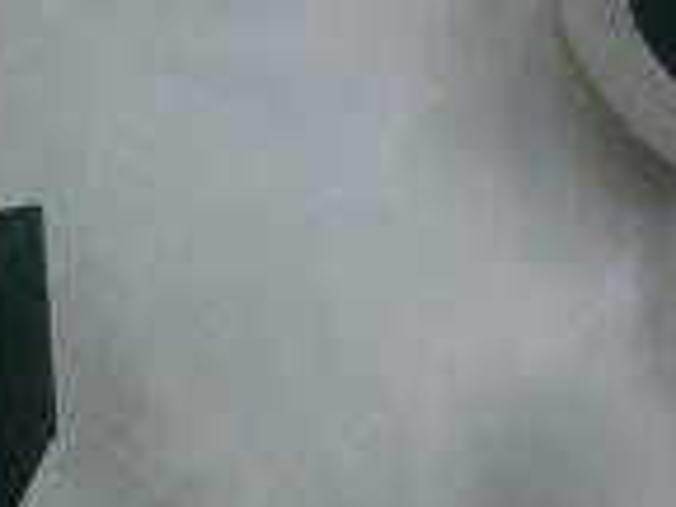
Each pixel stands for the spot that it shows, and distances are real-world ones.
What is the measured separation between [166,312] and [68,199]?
25mm

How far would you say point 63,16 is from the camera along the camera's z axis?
0.181 m

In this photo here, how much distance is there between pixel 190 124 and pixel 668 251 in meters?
0.092

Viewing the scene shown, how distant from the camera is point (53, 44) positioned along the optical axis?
17.5cm

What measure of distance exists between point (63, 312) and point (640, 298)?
0.102 m

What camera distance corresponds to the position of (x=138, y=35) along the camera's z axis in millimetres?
186

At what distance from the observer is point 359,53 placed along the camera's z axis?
206 mm

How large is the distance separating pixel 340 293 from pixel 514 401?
3.2cm

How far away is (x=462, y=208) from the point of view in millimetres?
188

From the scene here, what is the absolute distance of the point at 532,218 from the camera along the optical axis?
0.629 ft

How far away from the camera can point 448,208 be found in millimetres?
187

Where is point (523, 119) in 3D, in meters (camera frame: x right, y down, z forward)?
(0.038, -0.028, 0.208)

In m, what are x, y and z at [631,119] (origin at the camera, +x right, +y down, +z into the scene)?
(0.060, -0.028, 0.210)

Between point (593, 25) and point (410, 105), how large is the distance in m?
0.047

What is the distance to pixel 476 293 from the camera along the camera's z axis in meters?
0.176

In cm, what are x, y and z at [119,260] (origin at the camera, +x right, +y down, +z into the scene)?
(-3.3, 0.1, 15.3)

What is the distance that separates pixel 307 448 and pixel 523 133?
0.296 feet

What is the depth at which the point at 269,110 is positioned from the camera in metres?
0.187
